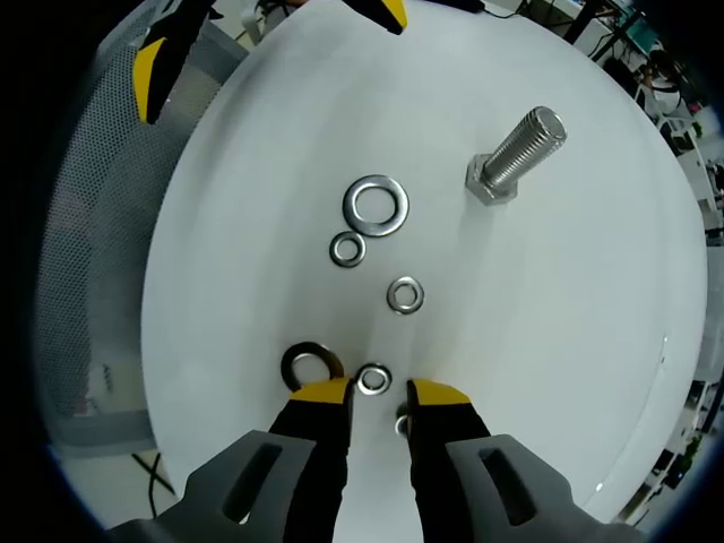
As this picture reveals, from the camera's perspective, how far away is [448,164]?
0.127 m

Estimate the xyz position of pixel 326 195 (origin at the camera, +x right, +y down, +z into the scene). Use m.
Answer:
(-0.025, -0.046, 0.127)

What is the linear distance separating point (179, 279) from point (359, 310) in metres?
0.129

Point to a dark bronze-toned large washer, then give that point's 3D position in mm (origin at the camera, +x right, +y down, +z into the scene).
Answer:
(308,364), at (-34, 48, 123)

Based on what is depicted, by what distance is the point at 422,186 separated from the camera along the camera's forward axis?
126 millimetres

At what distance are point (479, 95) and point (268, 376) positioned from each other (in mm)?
241

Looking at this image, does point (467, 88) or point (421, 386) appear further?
point (467, 88)

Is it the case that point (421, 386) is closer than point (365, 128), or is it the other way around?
point (421, 386)

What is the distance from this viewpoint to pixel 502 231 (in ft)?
0.407

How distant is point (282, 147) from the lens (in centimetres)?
13.0

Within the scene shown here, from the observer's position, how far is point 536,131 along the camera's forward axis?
0.063m

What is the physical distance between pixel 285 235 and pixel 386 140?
0.269ft

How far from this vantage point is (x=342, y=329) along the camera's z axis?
4.89 inches

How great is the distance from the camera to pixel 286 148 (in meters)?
0.130

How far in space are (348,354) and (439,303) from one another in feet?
0.181

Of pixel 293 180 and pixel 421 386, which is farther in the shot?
pixel 293 180

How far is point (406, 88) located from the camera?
13.0 cm

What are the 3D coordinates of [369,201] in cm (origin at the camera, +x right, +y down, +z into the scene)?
(-0.1, -4.0, 12.6)
